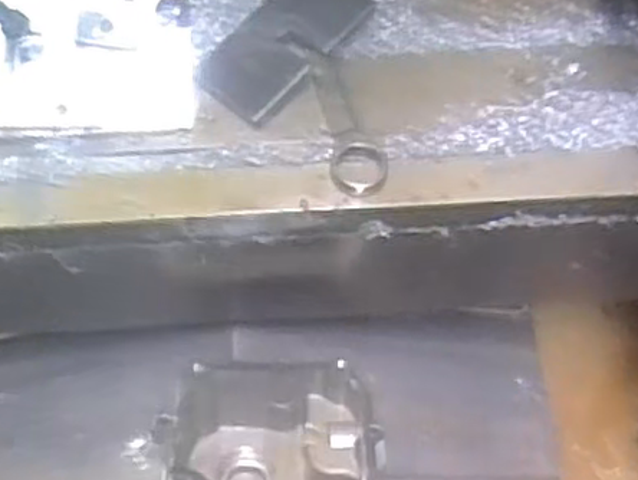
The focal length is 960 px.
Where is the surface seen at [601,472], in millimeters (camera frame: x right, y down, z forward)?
(322, 265, 1099)

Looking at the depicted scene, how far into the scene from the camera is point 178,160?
792 millimetres

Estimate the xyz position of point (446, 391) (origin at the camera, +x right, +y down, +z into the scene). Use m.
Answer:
(0.131, 0.157, 0.991)

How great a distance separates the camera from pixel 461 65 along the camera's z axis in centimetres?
83.6

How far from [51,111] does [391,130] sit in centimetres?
28.3

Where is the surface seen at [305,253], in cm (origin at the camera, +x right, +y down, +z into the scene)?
(-1.2, 1.2, 86.7)

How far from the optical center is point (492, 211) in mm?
795

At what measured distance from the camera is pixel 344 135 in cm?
79.8

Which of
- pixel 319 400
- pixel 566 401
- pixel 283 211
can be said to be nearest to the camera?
pixel 283 211

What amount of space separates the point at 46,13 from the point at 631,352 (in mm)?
764

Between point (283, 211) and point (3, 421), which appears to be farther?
point (3, 421)

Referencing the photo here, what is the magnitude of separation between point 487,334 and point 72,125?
494 mm

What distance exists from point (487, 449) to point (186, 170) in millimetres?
443

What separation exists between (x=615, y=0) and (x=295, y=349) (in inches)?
17.42

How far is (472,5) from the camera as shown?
86.9cm

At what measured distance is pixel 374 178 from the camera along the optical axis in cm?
78.3

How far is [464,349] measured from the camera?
1.013 m

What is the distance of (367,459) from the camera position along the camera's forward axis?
782mm

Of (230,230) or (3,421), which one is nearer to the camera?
(230,230)

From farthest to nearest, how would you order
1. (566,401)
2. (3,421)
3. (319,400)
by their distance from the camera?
(566,401)
(3,421)
(319,400)

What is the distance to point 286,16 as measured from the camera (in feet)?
2.754

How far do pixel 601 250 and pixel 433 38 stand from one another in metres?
0.410

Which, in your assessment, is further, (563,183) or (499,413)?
(499,413)
